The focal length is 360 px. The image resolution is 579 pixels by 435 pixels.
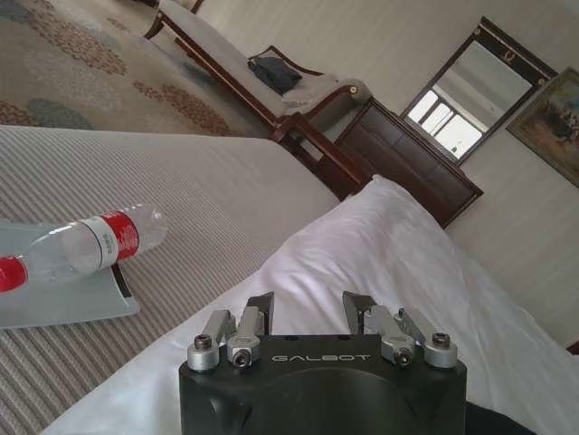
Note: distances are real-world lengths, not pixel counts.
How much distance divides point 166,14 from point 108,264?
10.593 feet

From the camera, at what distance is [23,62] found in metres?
1.56

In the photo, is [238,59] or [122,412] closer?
[122,412]

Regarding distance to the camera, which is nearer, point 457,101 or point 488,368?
point 488,368

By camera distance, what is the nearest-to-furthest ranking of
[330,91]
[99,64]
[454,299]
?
[454,299] → [99,64] → [330,91]

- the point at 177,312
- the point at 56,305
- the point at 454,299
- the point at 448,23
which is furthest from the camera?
the point at 448,23

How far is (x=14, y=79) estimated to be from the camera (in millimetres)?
1431

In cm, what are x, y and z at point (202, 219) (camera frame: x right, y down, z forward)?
(-17.1, -0.5, 68.7)

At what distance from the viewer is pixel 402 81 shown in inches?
125.98

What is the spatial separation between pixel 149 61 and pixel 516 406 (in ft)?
9.94

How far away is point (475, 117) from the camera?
303.2cm

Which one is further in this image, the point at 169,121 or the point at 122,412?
the point at 169,121

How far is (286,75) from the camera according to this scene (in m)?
3.01

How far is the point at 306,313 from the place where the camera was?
13.91 inches

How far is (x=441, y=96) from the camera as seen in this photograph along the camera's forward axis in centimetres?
308.5

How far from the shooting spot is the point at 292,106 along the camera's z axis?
113.96 inches

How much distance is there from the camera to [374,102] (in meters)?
2.85

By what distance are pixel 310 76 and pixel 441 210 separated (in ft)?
5.47

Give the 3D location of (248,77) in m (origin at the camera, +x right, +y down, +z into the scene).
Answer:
(-0.348, -1.177, 2.887)

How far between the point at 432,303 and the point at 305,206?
1.903ft

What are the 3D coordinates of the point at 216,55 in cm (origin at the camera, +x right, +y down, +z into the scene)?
(-61.1, -136.7, 290.8)

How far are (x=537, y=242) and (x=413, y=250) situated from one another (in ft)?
9.48

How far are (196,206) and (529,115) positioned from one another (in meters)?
3.21
